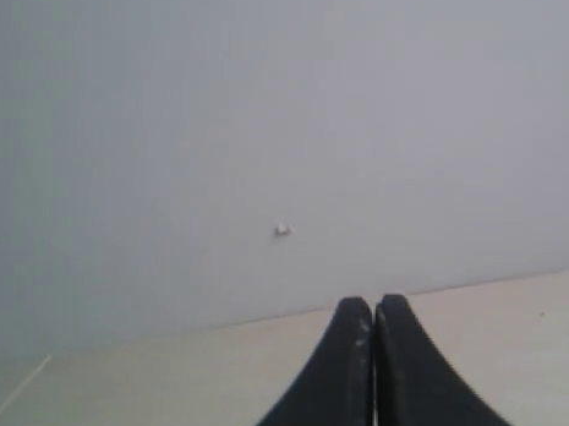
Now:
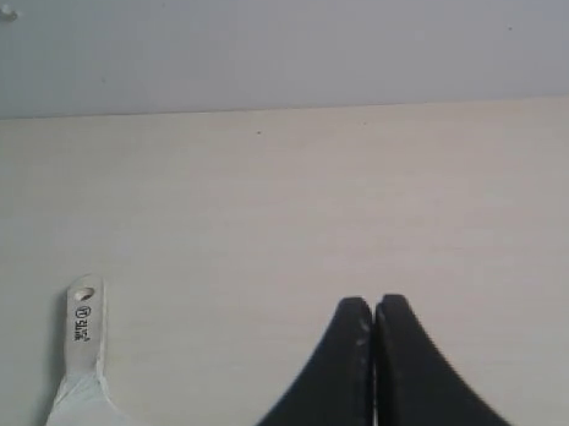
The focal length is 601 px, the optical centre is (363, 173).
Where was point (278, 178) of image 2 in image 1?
out of view
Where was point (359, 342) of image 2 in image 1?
on the gripper
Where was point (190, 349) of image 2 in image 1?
out of view
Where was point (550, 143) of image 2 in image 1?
out of view
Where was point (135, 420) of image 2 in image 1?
out of view
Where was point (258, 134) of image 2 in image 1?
[550, 314]
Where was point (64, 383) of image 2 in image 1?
out of view
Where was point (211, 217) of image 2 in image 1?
out of view
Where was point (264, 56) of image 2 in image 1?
[535, 226]
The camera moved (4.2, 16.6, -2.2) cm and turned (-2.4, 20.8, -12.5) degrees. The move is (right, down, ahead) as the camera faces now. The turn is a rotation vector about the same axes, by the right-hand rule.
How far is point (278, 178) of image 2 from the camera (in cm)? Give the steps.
In image 1: out of view, so can't triangulate
Depth by eye ≈ 55.6 cm
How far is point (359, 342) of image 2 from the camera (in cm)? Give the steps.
In image 1: it moves with the camera, so can't triangulate
Depth by eye ≈ 9.6 cm
